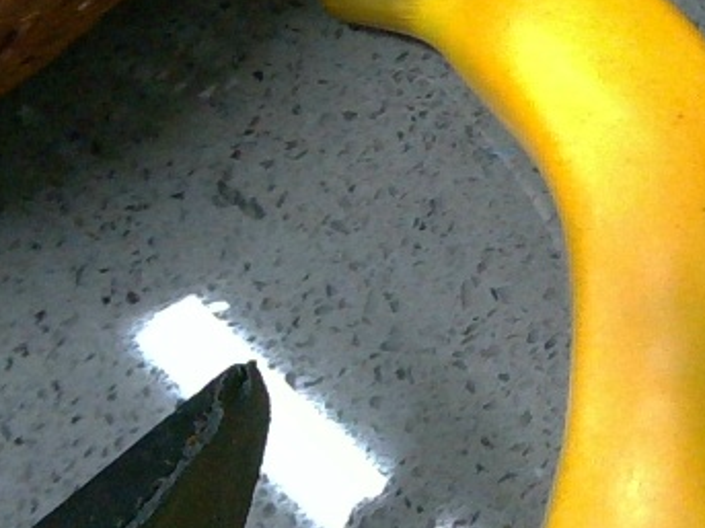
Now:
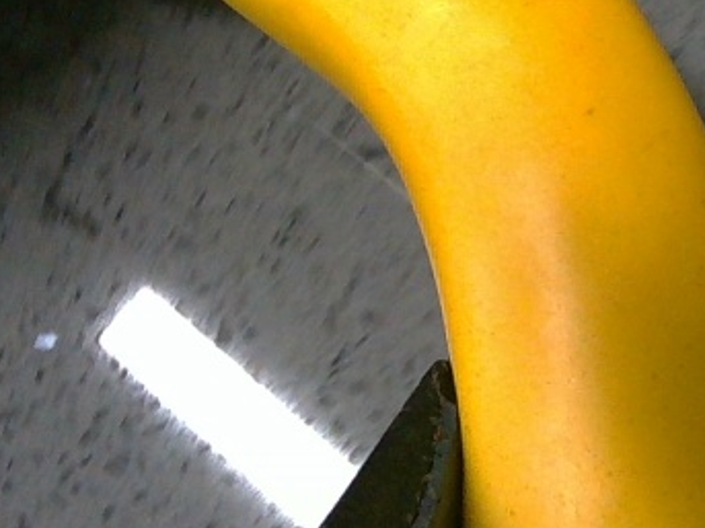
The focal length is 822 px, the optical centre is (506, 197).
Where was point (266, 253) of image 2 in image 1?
[408, 237]
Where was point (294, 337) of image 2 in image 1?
[432, 309]
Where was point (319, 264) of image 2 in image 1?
[453, 247]
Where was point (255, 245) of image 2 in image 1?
[398, 230]
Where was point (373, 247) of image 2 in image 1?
[499, 234]
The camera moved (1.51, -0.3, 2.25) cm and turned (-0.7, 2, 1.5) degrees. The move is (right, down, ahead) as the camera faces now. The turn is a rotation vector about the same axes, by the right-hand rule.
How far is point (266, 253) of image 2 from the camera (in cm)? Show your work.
Match in image 1: (408, 237)
Lens distortion: small
Corrected for the turn = (408, 237) rotated by (0.7, -2, -1.5) degrees = (380, 230)
Shift in x = 380 - 266 = 114 px
Pixels from centre = 380 - 506 = -126 px
Depth = (focal length * move right - pixels from centre * move ahead) / shift = (822 * 1.51 - (-126) * 2.25) / 114 = (1241.22 - (-283.5)) / 114 = 1524.72 / 114 = 13.4 cm
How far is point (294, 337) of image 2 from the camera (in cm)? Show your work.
Match in image 1: (432, 309)
Lens distortion: small
Corrected for the turn = (432, 309) rotated by (0.7, -2, -1.5) degrees = (406, 301)
Shift in x = 406 - 294 = 112 px
Pixels from centre = 406 - 506 = -100 px
Depth = (focal length * move right - pixels from centre * move ahead) / shift = (822 * 1.51 - (-100) * 2.25) / 112 = (1241.22 - (-225)) / 112 = 1466.22 / 112 = 13.1 cm
